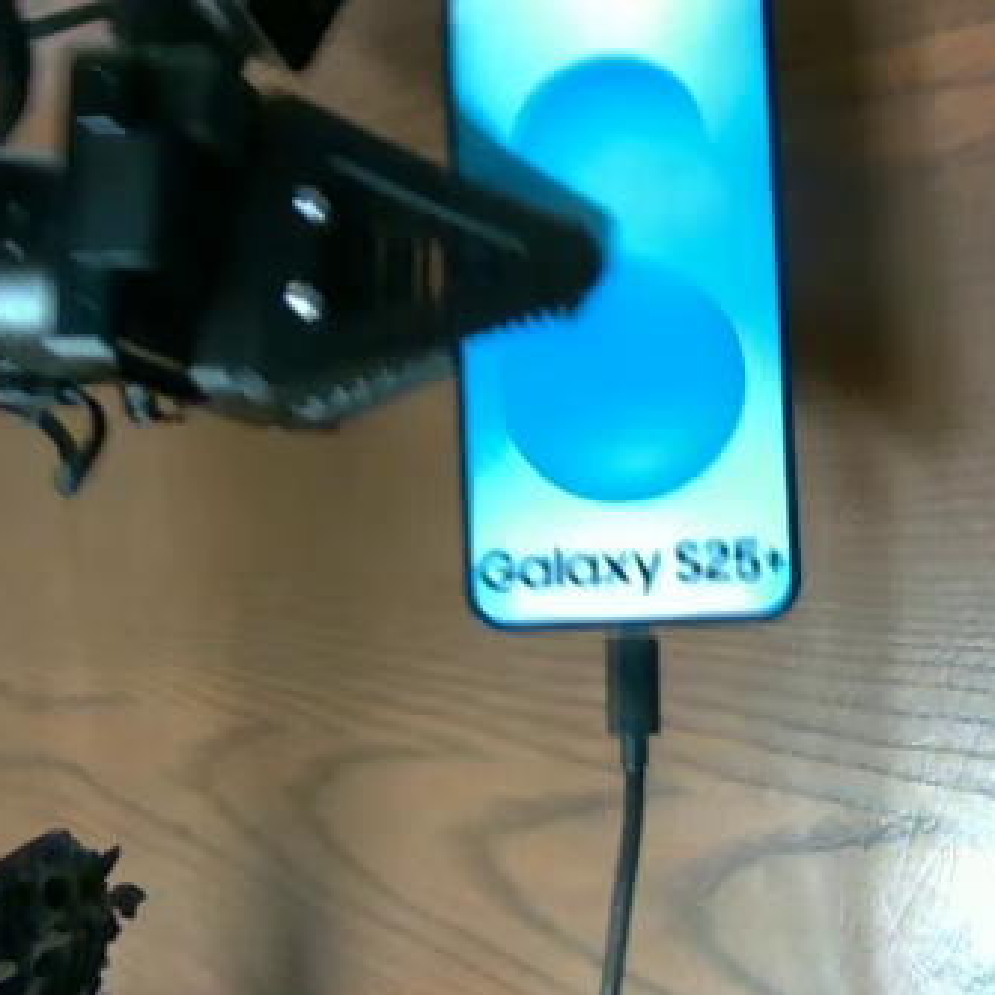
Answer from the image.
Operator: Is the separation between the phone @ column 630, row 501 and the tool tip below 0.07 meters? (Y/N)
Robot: N
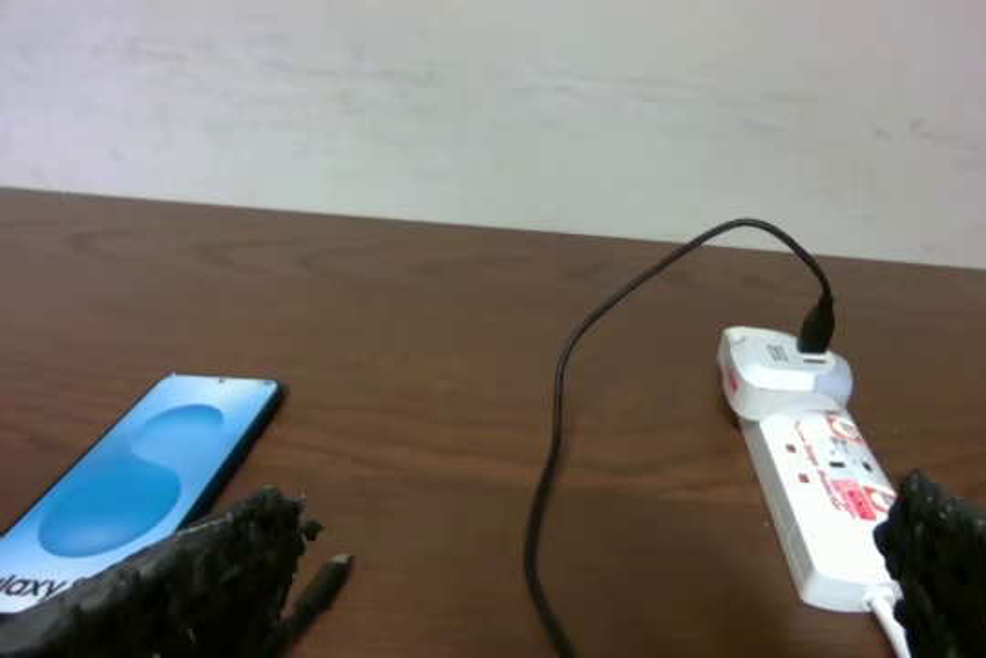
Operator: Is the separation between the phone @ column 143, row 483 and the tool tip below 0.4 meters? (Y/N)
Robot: Y
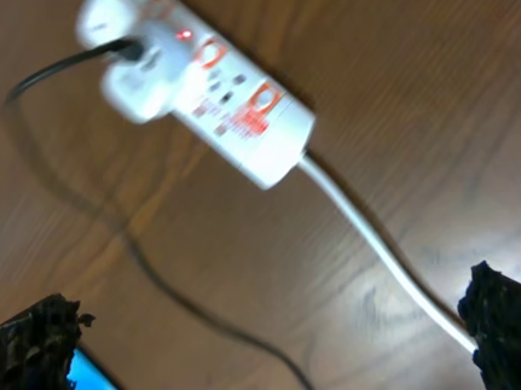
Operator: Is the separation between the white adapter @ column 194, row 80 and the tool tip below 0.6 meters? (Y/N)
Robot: Y
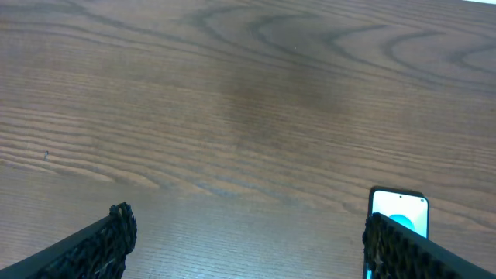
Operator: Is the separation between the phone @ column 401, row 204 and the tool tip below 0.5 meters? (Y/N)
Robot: Y
